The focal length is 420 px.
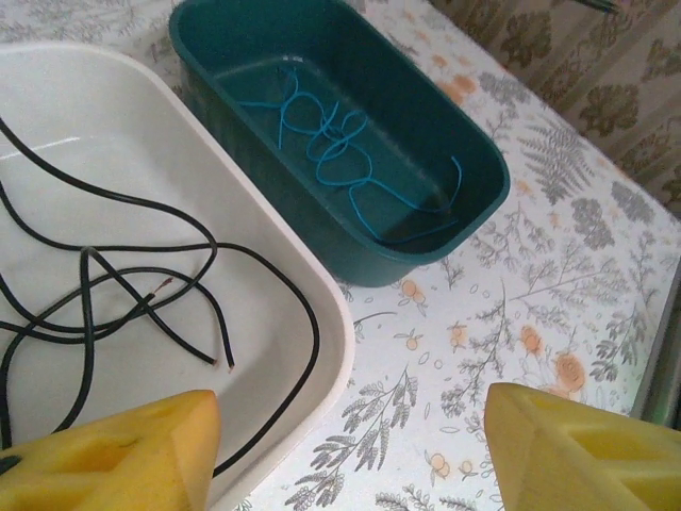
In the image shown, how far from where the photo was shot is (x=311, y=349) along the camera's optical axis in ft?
0.735

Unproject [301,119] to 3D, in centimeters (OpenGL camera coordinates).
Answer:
(-3.5, 11.3, -34.4)

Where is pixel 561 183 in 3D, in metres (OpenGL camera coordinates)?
(0.232, 0.077, -0.440)

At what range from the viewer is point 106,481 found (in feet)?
0.194

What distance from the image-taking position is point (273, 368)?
0.238 metres

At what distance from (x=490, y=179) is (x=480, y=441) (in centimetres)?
18.6

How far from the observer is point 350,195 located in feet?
1.055

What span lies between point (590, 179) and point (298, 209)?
0.375 metres

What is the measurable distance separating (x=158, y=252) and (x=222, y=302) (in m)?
0.050

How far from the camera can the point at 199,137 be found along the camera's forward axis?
0.225 metres

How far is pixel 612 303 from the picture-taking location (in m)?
0.375

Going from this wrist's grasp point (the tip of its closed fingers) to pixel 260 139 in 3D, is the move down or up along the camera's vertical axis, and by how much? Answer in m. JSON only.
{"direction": "up", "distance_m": 0.101}

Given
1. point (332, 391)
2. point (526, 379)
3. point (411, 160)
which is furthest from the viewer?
point (411, 160)

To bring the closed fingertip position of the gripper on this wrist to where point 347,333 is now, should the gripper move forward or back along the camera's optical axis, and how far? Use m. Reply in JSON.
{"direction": "forward", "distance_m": 0.103}

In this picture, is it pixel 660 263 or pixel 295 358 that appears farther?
pixel 660 263

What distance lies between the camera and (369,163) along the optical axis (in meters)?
0.340

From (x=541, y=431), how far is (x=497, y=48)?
2.038ft

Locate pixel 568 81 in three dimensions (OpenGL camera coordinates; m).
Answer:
(0.293, 0.228, -0.536)

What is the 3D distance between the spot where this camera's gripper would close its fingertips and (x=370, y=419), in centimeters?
16.7

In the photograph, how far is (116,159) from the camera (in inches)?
10.51

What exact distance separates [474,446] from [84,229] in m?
0.272

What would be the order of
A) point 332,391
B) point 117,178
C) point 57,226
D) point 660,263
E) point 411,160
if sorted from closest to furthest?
1. point 332,391
2. point 57,226
3. point 117,178
4. point 411,160
5. point 660,263

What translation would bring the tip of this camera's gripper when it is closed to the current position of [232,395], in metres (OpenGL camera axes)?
(-0.063, -0.041, -0.131)

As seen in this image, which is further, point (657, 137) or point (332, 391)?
point (657, 137)

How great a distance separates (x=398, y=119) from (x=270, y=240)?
0.192m

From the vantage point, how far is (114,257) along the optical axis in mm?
239
